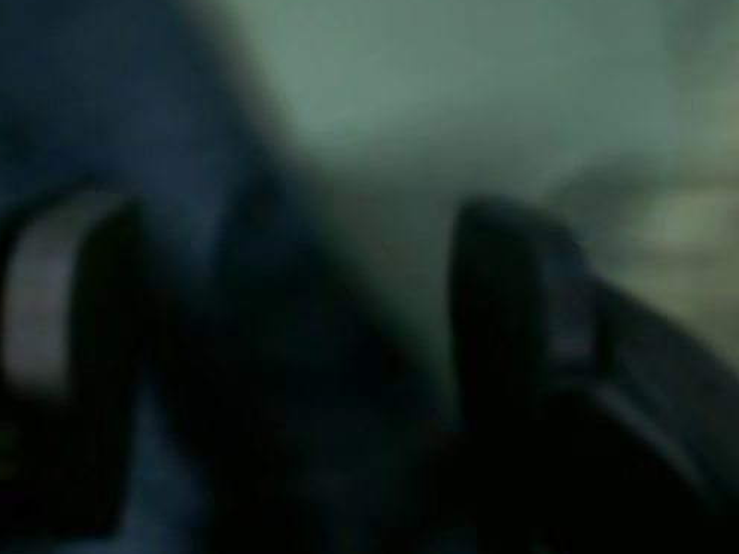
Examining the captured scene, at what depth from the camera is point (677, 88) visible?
142 millimetres

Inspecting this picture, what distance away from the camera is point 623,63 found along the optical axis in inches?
5.53

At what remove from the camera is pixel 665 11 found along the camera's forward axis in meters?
0.145

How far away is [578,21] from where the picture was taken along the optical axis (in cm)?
14.2
